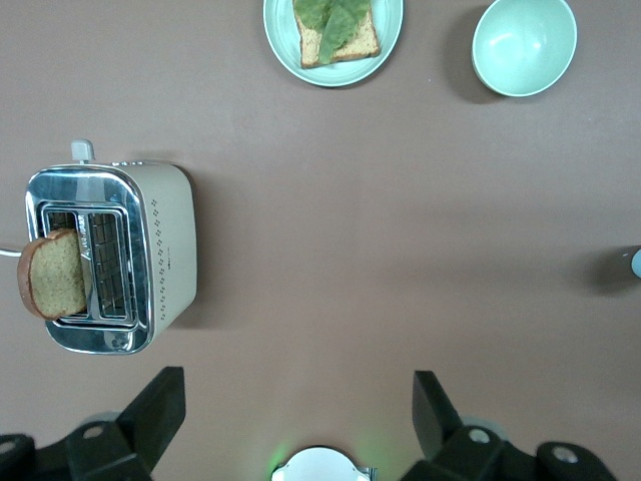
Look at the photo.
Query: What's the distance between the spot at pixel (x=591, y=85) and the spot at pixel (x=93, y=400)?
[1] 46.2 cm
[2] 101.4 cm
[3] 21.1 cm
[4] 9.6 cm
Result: 2
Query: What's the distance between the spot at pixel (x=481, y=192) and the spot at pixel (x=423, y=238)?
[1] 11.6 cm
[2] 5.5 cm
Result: 1
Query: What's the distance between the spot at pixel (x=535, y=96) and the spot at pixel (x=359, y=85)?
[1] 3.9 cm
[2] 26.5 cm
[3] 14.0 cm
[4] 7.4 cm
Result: 2
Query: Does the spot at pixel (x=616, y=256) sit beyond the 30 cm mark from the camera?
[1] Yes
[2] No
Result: 1
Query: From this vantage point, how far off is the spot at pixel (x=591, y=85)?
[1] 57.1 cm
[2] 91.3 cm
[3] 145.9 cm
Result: 1
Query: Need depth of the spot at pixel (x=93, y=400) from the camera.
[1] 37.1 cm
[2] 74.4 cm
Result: 2
